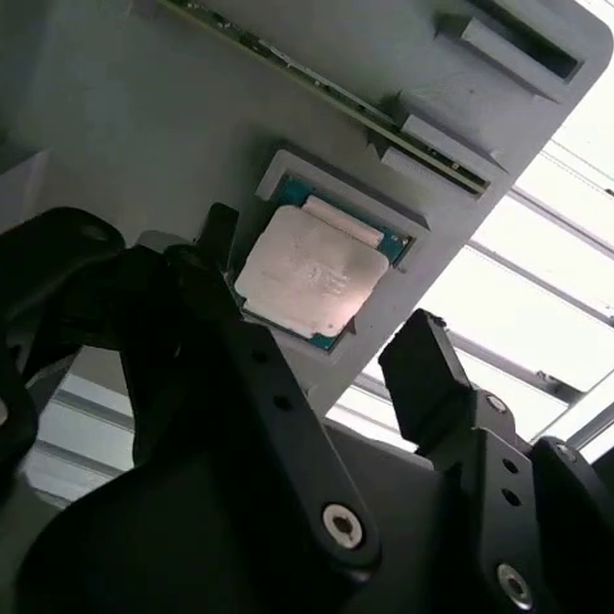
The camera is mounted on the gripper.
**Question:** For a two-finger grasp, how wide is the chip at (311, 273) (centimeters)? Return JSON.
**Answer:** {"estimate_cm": 4.3}

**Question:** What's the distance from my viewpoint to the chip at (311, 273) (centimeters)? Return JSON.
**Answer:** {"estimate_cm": 17.3}

